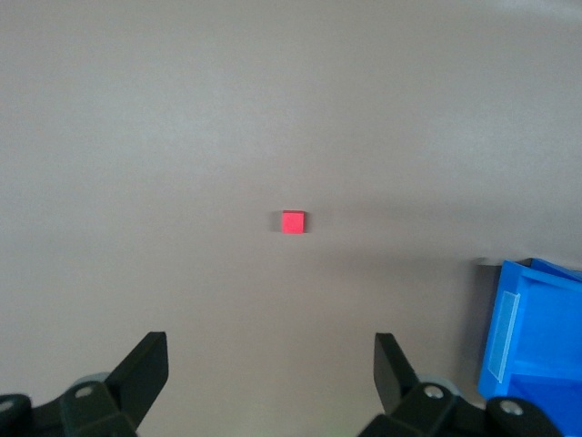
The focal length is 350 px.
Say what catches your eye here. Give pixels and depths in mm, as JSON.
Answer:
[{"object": "blue bin", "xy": [536, 337], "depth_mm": 626}, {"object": "red cube", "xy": [292, 223], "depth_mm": 589}]

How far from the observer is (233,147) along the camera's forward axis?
23.63 inches

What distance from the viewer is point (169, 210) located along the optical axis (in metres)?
0.622

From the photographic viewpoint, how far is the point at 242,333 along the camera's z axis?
2.148 ft

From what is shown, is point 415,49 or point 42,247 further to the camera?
point 42,247

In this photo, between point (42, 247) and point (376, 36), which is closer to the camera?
point (376, 36)

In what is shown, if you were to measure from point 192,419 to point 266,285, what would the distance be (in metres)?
0.318

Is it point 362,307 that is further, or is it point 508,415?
point 362,307

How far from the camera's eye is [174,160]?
0.608 meters

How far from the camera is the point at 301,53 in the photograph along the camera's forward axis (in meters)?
0.569

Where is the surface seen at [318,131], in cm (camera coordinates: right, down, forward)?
(4.2, -15.2, 59.0)

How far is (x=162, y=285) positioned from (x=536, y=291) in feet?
2.194

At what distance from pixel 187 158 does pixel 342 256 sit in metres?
0.318

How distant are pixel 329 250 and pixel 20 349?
627 millimetres

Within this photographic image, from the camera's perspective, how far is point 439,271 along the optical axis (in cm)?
62.0

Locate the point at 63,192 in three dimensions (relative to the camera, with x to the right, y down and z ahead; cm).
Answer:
(-41.3, -5.3, 62.5)

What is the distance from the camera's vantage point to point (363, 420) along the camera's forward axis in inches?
26.56

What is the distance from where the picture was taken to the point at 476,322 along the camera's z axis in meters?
0.632
